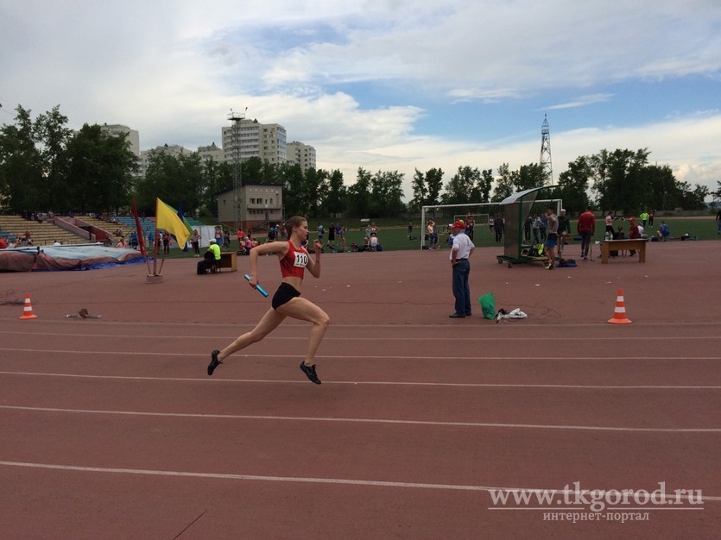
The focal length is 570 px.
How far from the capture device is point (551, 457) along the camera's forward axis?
4.61 meters

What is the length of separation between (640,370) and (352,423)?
3944mm

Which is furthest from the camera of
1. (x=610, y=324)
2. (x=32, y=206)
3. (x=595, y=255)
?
(x=32, y=206)

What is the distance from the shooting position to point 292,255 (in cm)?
651

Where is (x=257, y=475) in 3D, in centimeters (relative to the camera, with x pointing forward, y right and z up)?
(441, -79, -158)

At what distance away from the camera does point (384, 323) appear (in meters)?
11.2

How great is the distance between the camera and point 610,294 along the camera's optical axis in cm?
1368

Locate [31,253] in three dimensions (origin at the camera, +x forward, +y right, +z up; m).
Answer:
(26.42, -15.14, 0.77)

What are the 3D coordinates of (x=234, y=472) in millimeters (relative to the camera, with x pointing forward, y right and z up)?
(4480, -984, -1580)

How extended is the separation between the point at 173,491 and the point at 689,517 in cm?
350

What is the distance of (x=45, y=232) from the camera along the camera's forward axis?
48.4 metres

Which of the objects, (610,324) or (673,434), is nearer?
(673,434)

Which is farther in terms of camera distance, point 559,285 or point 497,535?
point 559,285

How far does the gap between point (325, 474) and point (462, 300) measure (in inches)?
294

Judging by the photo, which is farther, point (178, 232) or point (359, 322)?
point (178, 232)

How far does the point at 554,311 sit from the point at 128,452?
29.8 feet

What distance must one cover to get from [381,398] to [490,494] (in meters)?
2.34

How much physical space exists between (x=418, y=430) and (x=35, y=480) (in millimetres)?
3173

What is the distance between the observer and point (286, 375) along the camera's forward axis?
7.39 meters

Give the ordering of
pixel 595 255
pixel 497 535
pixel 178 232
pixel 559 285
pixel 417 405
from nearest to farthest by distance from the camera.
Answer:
1. pixel 497 535
2. pixel 417 405
3. pixel 559 285
4. pixel 178 232
5. pixel 595 255

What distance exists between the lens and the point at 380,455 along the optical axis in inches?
186

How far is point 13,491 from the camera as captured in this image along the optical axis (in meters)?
4.27

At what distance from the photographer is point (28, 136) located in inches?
2648
